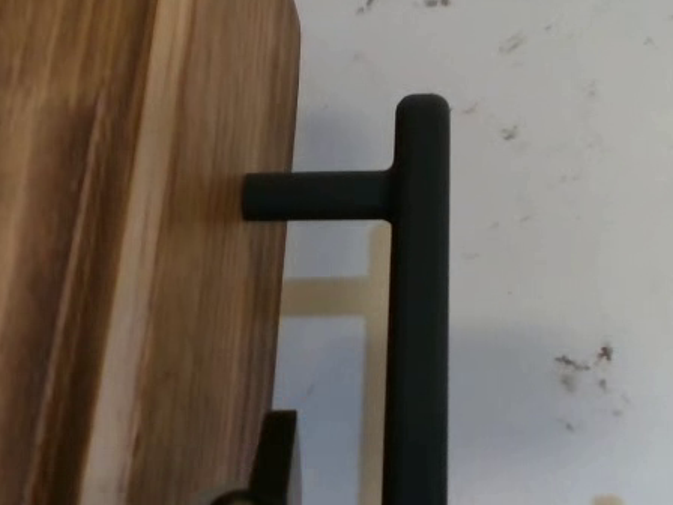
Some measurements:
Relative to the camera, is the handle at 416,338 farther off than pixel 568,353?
No
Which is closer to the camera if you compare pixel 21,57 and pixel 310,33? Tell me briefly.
Pixel 21,57, by the look of it.
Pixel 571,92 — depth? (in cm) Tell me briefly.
I'd say 31.5 cm.
